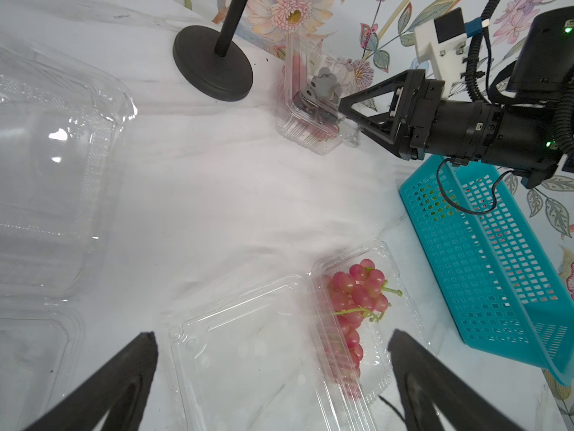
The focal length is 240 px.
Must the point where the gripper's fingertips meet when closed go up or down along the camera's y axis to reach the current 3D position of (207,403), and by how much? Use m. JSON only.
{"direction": "down", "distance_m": 0.091}

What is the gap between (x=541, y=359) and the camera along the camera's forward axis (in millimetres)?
323

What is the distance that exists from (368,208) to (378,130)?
0.178m

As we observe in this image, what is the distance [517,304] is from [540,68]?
0.273 metres

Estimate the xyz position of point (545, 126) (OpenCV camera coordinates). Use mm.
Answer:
(228, -74, 223)

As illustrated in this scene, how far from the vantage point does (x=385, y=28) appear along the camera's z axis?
16.69 inches

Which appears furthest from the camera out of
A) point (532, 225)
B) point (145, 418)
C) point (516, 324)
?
point (532, 225)

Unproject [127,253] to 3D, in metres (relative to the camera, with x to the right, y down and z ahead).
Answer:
(-0.133, 0.030, 0.195)

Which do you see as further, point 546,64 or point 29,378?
point 546,64

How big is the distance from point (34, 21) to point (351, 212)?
0.421m

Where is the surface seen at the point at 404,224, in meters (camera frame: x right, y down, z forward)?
(0.212, 0.015, 0.453)

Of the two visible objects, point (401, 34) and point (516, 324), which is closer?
point (516, 324)

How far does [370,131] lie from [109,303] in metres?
0.286

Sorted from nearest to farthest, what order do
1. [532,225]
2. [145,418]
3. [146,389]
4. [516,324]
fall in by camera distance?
[146,389], [145,418], [516,324], [532,225]

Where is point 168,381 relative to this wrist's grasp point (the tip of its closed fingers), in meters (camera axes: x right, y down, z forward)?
(-0.086, 0.070, 0.085)

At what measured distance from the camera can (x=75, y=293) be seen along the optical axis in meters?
0.169

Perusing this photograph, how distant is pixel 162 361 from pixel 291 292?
135mm

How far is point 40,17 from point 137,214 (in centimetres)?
21.6

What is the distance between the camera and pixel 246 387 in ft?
0.692

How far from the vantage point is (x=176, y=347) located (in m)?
0.192

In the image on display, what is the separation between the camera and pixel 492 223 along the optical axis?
54.1cm

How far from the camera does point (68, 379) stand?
0.501ft

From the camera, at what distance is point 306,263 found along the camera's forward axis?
0.296m

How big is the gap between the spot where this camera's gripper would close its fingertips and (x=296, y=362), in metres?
0.174

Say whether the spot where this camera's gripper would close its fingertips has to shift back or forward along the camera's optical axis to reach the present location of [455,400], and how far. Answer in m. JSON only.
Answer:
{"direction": "back", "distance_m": 0.030}

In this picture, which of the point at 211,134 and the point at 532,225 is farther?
the point at 532,225

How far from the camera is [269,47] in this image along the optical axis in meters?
0.426
